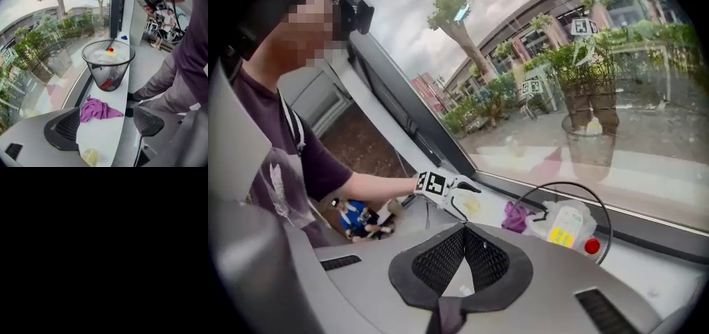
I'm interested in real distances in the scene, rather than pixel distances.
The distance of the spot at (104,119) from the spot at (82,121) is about 12 cm.
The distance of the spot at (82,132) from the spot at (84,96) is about 21 cm.
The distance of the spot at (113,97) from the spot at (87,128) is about 23 cm.
